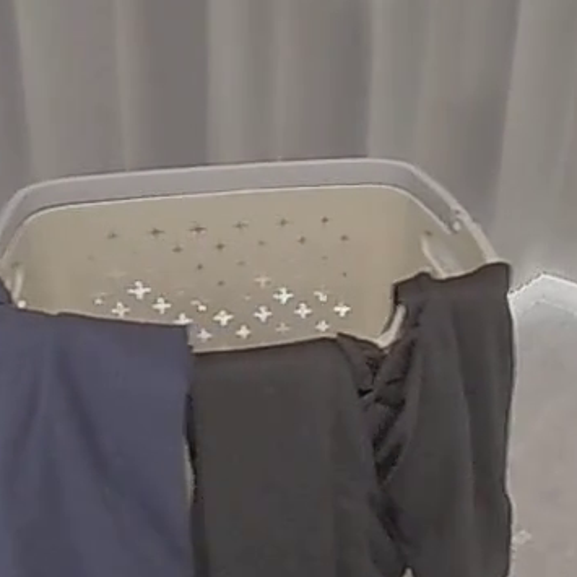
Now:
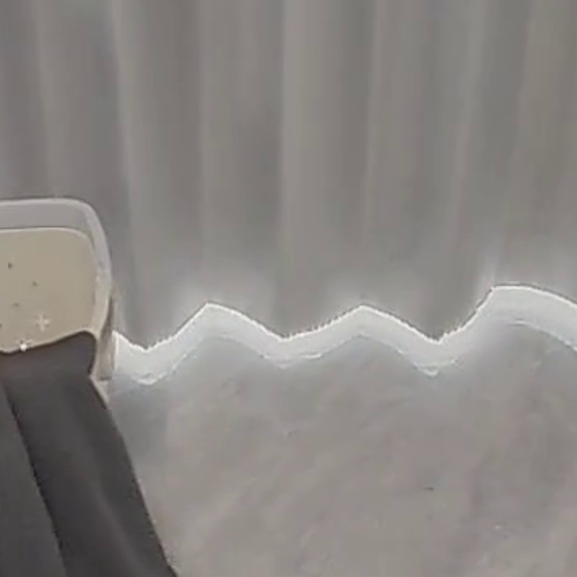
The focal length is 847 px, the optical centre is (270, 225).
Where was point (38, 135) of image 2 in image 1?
[270, 111]
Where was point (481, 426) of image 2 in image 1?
out of view
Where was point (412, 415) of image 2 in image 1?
out of view
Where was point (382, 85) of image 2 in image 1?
out of view
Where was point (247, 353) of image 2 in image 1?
hidden
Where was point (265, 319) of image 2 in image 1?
hidden
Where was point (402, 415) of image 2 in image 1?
out of view
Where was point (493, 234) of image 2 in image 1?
out of view
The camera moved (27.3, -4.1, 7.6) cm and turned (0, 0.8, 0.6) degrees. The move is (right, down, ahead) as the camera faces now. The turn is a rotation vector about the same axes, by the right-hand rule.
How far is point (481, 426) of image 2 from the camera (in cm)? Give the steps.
In image 1: out of view, so can't triangulate
Estimated depth ≈ 98.9 cm
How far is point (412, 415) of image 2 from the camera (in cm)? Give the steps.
In image 1: out of view, so can't triangulate
Estimated depth ≈ 101.2 cm
